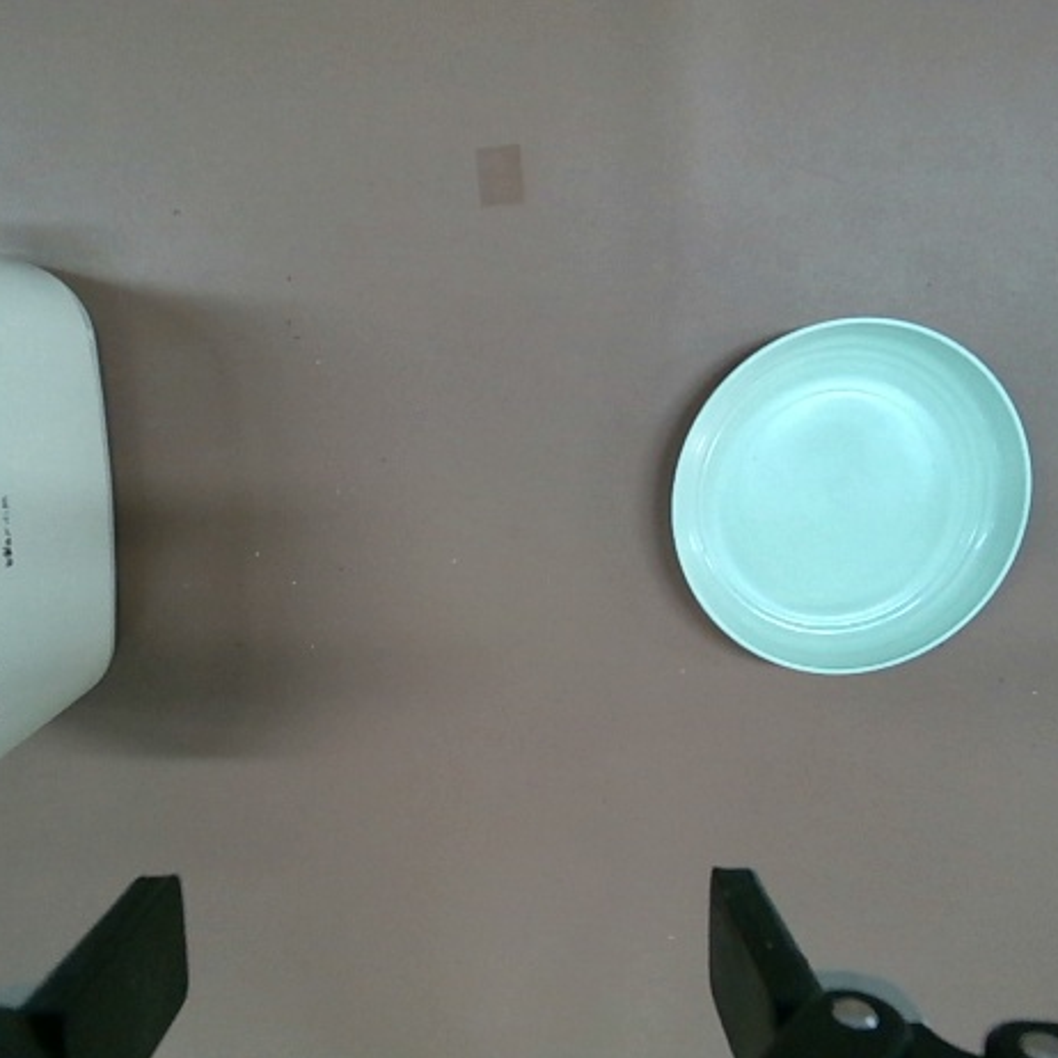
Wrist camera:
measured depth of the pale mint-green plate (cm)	50.1
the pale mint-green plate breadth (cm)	19.8
